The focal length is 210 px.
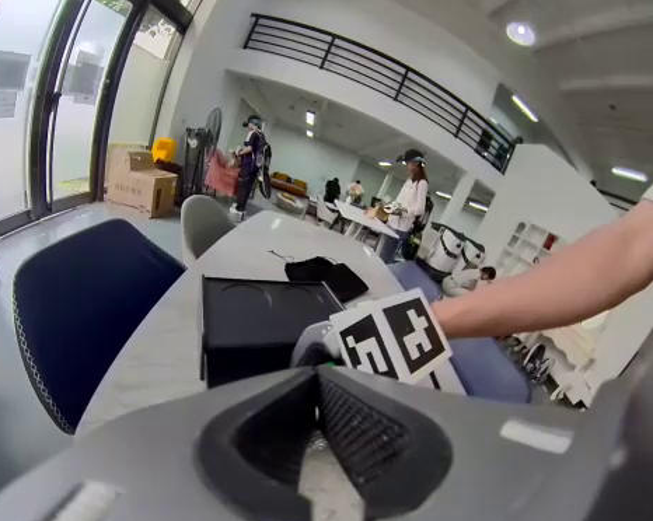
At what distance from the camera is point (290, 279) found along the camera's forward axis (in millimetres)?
537

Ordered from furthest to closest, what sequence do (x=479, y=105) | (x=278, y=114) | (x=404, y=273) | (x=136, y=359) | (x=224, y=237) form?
1. (x=278, y=114)
2. (x=479, y=105)
3. (x=404, y=273)
4. (x=224, y=237)
5. (x=136, y=359)

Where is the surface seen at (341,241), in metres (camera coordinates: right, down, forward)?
(0.073, -0.094, 1.041)

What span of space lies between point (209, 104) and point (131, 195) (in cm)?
214.5

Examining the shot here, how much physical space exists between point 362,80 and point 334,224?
2.79m

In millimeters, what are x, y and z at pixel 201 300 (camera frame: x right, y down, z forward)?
(-176, 56, 265)

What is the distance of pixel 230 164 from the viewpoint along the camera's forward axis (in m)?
3.02

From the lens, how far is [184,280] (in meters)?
0.38

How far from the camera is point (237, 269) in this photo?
0.50m

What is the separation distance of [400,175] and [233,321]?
582.0cm

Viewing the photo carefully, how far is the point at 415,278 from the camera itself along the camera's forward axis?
31.92 inches

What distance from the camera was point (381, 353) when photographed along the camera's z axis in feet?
0.47

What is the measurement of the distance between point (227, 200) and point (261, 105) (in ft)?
9.08

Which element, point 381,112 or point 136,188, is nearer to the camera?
point 136,188

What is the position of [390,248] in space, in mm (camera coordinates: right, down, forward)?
(649, -123, 2122)

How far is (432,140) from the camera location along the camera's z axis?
338.5cm

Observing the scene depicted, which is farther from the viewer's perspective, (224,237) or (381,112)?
(381,112)

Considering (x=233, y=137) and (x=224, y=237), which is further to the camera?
(x=233, y=137)

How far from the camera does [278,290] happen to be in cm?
36.7

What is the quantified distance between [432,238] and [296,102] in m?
3.79

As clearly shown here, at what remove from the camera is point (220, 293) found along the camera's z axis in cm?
30.1

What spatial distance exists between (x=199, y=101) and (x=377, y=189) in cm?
447.6

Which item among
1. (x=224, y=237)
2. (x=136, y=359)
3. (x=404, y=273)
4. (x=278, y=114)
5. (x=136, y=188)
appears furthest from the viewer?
(x=278, y=114)
